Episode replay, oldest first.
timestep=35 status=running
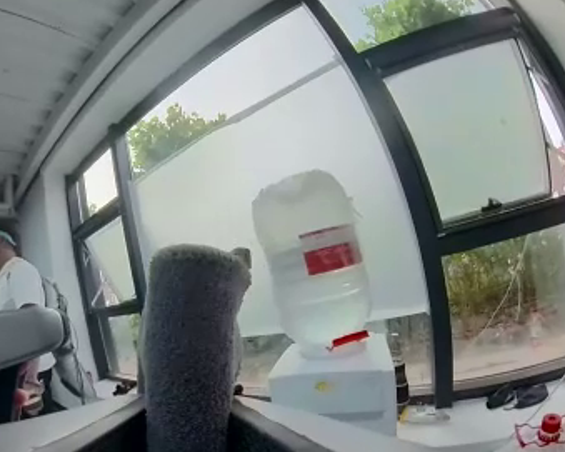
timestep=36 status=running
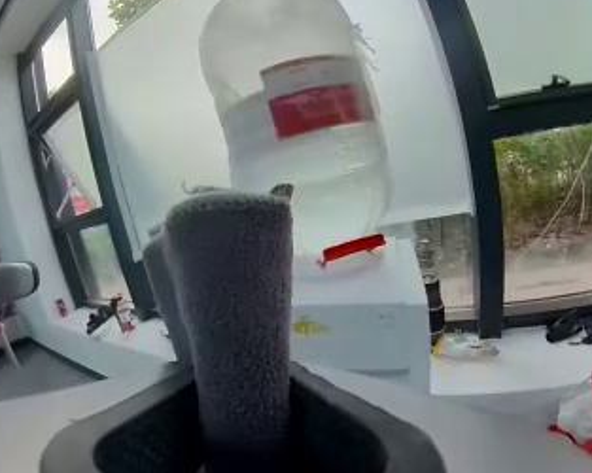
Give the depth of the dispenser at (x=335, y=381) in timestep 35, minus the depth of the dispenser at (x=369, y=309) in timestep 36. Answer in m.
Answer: 0.17 m
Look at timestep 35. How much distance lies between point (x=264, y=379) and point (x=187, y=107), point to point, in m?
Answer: 1.79 m
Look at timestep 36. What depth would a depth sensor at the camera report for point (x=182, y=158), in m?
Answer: 1.20 m
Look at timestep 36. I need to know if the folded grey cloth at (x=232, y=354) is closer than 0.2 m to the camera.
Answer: yes
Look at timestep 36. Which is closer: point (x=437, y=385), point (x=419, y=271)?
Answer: point (x=419, y=271)
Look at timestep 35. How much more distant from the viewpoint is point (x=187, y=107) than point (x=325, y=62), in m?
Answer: 0.30 m
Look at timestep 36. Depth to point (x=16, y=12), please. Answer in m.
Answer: 1.01 m
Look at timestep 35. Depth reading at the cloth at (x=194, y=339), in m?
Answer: 0.07 m
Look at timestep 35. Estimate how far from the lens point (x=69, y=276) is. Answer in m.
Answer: 1.74 m
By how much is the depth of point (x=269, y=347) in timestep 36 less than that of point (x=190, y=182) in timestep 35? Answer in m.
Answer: 1.45 m
